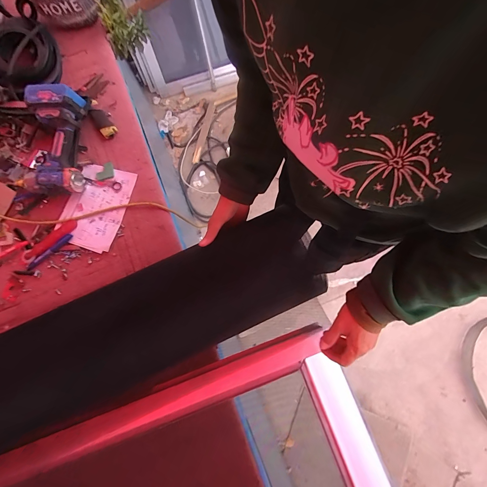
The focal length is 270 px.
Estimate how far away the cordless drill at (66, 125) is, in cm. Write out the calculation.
Edges: (56, 83), (56, 188)
Real size across the view: about 26.1 cm
Size in the image = 188 - 83 = 105 px
Depth = focal length * real size / size in the image = 270 * 26.1 / 105 = 67.1 cm
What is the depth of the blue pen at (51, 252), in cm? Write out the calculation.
Edges: (26, 270), (71, 234)
Real size across the view: about 14.0 cm
Size in the image = sqrt((71 - 26)^2 + (270 - 234)^2) = 58 px
Depth = focal length * real size / size in the image = 270 * 14.0 / 58 = 65.2 cm
